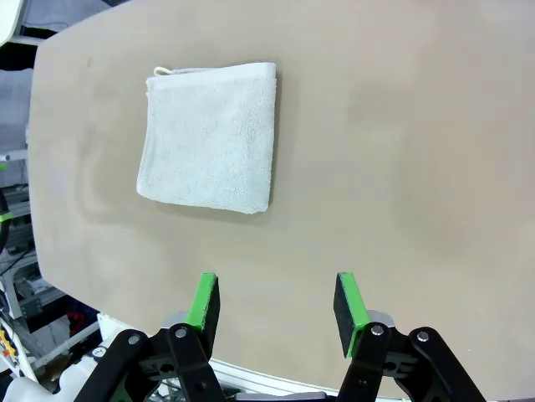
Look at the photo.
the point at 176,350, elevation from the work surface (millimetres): 286
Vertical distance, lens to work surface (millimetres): 350
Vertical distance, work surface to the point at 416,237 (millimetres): 0
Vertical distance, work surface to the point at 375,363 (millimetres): 272
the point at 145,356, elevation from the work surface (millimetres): 290
